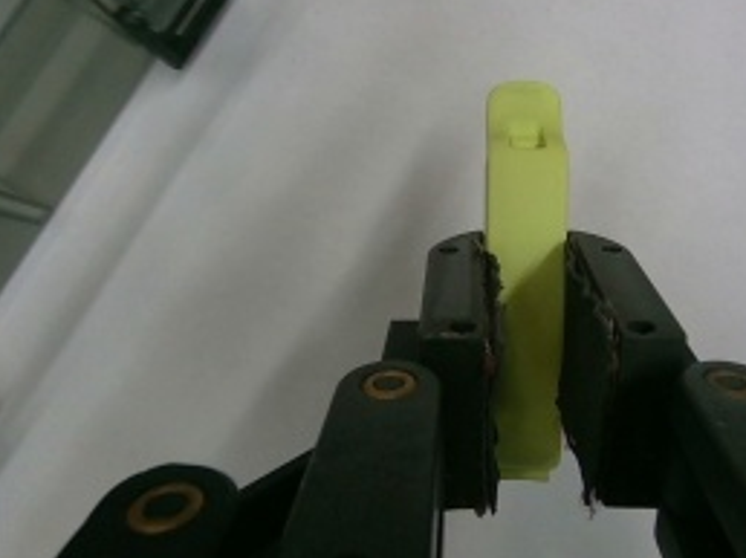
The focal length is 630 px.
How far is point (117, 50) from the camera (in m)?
0.14
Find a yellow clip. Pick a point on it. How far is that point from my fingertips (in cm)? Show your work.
Where the fingertips would meet: pixel (519, 308), depth ≈ 11.4 cm
Yellow clip: pixel (527, 154), depth ≈ 8.6 cm
Ahead = object depth - fingertip depth = 8.6 - 11.4 = -2.8 cm
Right of the fingertips ≈ -0.1 cm
Down from the fingertips ≈ -2.3 cm
Distance = √(ahead² + right² + down²) = √((-2.8)² + (-0.1)² + (-2.3)²) = 3.6 cm
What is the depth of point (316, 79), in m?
0.15
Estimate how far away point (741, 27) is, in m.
0.16
